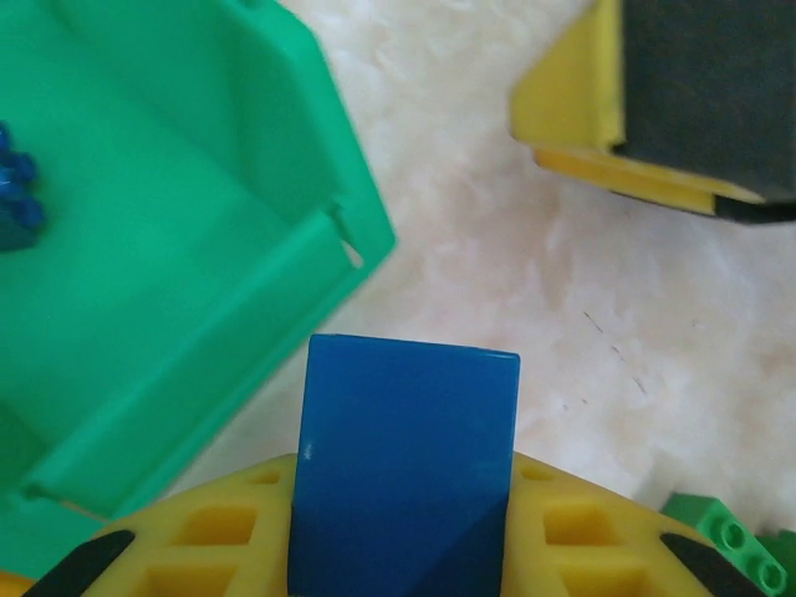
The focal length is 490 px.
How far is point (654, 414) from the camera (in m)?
0.185
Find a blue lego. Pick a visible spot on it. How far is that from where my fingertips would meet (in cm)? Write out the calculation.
Where the fingertips would meet: pixel (394, 481), depth ≈ 9.4 cm
Blue lego: pixel (407, 440), depth ≈ 6.9 cm
Forward = object depth − fingertip depth = 6.9 − 9.4 = -2.5 cm
Right of the fingertips ≈ 0.2 cm
Down from the fingertips ≈ -1.5 cm
Distance = √(forward² + right² + down²) = √((-2.5)² + 0.2² + (-1.5)²) = 2.9 cm
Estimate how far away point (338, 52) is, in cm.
20.3
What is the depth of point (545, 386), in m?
0.179
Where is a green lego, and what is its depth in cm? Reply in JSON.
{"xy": [700, 513], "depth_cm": 15.9}
